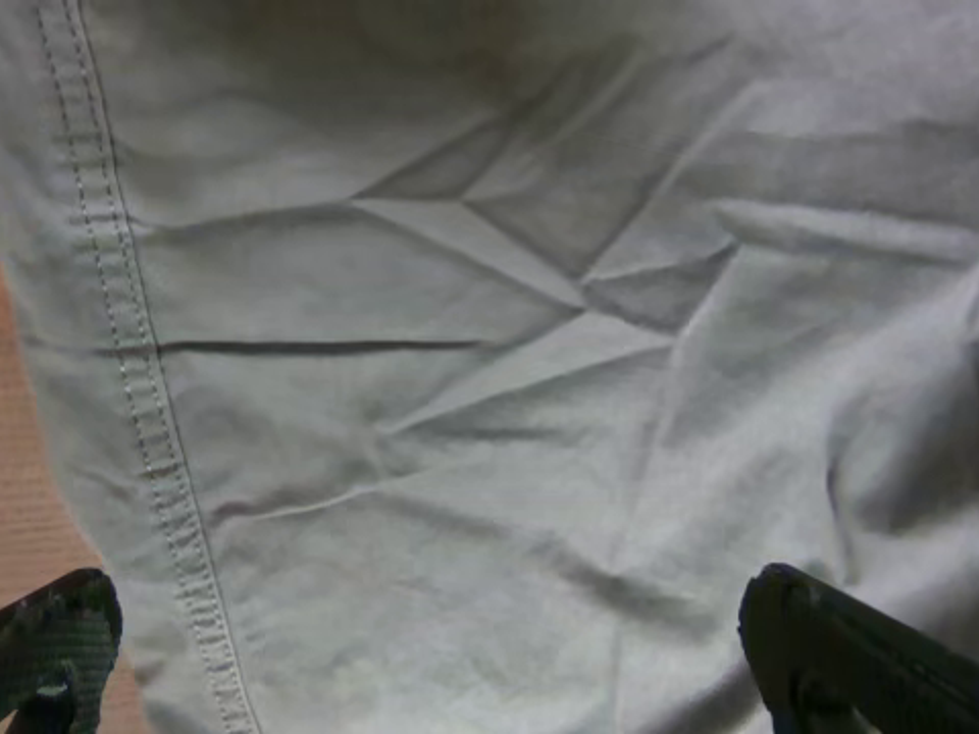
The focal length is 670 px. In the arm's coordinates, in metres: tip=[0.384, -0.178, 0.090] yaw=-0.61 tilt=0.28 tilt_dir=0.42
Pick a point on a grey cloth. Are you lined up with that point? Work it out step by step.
Grey cloth: pixel (547, 298)
Spot straight below the gripper: (382, 412)
Offset right in the picture ≈ 0.047 m
Offset up in the picture ≈ 0.032 m
Picture right, in the arm's axes = (cos(yaw), sin(yaw)) = (cos(-0.61), sin(-0.61)) = (0.820, -0.573)
Picture up, in the arm's axes = (-sin(yaw), cos(yaw)) = (0.573, 0.820)
Move = offset right * picture right + offset up * picture up = 0.047 * (0.820, -0.573) + 0.032 * (0.573, 0.820) = (0.057, -0.001) m
New position = tip + move = (0.384, -0.178) + (0.057, -0.001) = (0.441, -0.179) m
Length of the move = sqrt(0.057^2 + (-0.001)^2) = 0.057 m
Lined up (within 0.02 m)? 0.057 >= 0.02, so no
